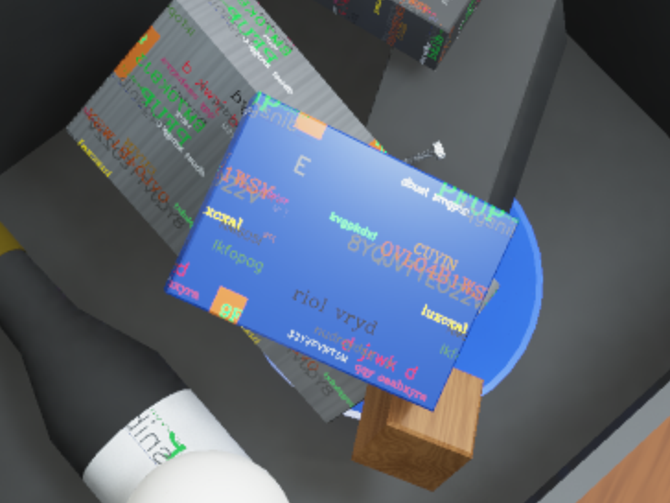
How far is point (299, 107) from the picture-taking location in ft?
1.653

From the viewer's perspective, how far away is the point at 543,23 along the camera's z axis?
21.22 inches

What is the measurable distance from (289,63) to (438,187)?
0.295 ft

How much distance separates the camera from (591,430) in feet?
1.977

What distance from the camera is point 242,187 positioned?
453mm

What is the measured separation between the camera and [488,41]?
1.781ft

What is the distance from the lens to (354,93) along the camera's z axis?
65.5cm

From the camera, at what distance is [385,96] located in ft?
1.800

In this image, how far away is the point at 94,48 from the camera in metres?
0.602

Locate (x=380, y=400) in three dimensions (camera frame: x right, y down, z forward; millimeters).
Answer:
(18, 59, 507)

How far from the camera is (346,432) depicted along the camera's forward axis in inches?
23.51

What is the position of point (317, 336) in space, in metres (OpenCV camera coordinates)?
(-0.006, 0.030, 0.458)

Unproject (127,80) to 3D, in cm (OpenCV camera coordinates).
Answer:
(-8.2, -6.8, 52.0)
